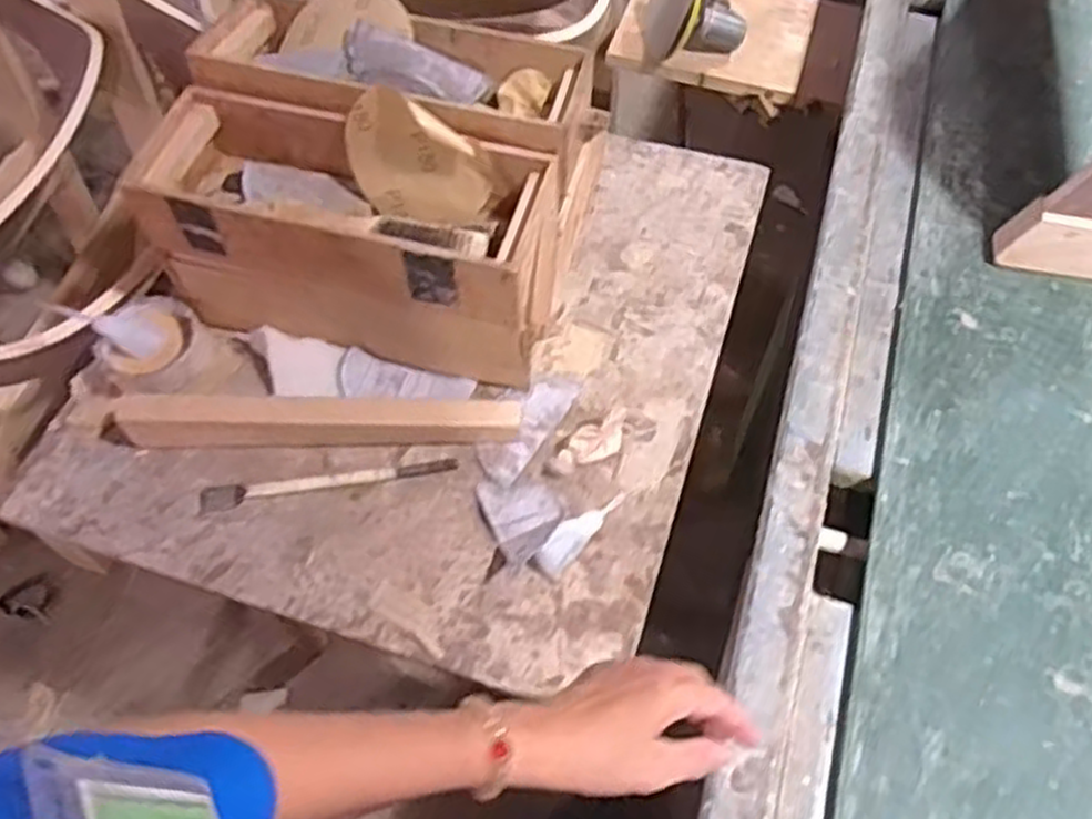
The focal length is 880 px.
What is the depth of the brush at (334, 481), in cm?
72.5
